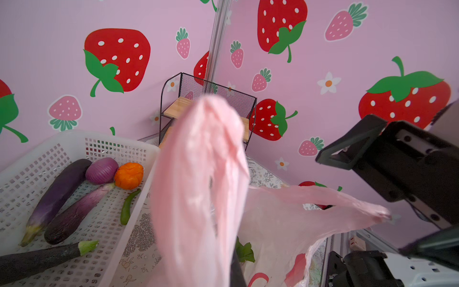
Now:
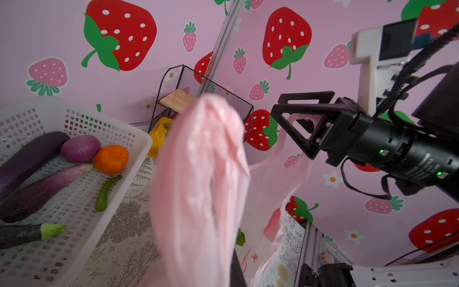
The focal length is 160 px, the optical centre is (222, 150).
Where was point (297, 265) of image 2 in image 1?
[323, 253]
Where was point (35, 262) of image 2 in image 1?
[78, 275]
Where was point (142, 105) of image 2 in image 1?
[151, 118]
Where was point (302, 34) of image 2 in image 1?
[296, 10]
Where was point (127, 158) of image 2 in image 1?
[142, 172]
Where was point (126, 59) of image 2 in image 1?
[128, 81]
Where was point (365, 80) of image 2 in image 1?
moved
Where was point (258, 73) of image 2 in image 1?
[257, 62]
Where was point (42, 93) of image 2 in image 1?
[64, 128]
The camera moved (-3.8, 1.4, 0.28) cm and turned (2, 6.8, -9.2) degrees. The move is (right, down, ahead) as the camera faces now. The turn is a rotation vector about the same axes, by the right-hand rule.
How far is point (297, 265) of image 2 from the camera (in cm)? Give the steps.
In image 1: (323, 253)
Lens distortion: small, but non-square pixels can throw off triangulation
Depth by eye ≈ 50.0 cm
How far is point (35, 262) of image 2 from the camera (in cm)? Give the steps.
In image 1: (78, 275)
Lens distortion: small, but non-square pixels can throw off triangulation
Depth by eye ≈ 25.9 cm
